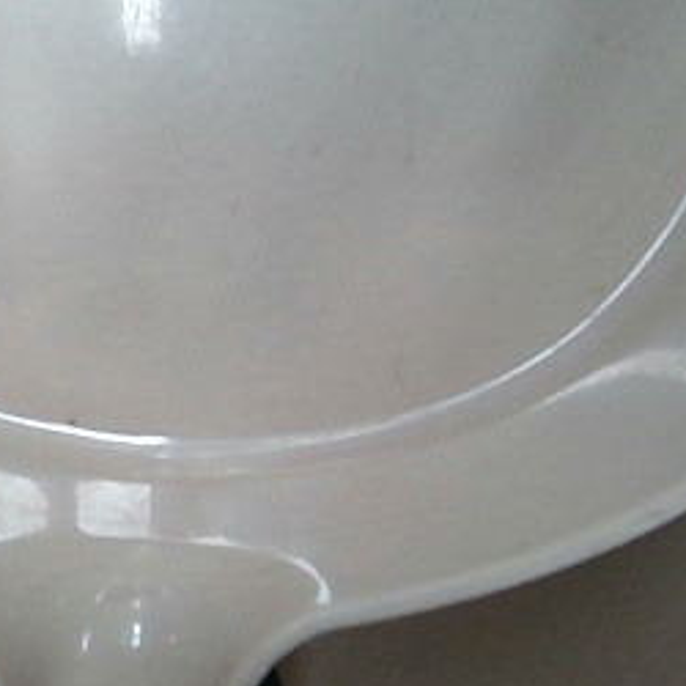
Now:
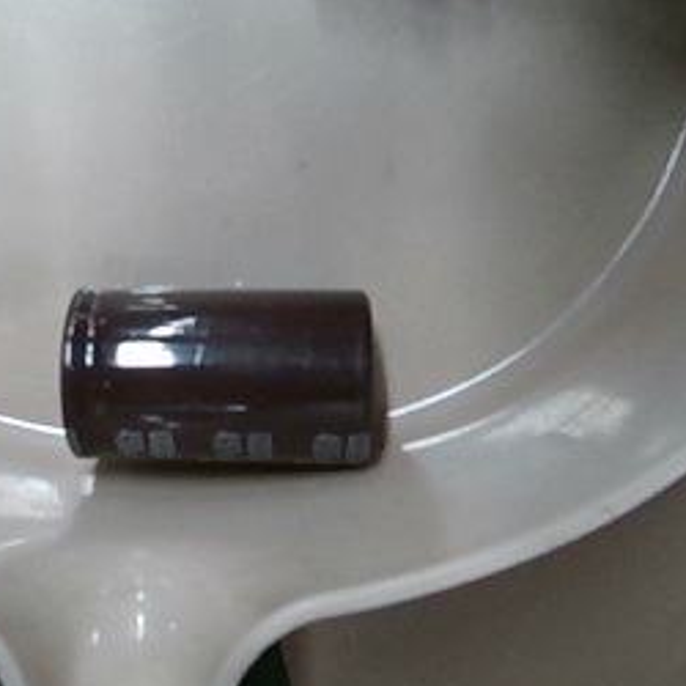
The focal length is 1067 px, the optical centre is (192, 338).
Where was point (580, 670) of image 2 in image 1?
[573, 641]
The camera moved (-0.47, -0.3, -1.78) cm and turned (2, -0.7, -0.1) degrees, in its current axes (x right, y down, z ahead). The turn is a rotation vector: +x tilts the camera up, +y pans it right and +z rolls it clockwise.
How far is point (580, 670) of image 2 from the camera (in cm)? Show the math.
Same point in image 1: (573, 641)
Lens distortion: small
With the camera's turn undone = (573, 641) rotated by (-2, 0.7, 0.1) degrees = (591, 684)
Parallax in y = 684 - 670 = 14 px
Pixels from centre = 684 - 338 = 346 px
Depth = (focal length * move down - pixels from centre * move ahead) / parallax = (1067 * (-0.3) - 346 * (-1.78)) / 14 = (-320.1 - (-615.88)) / 14 = 295.78 / 14 = 21.1 cm
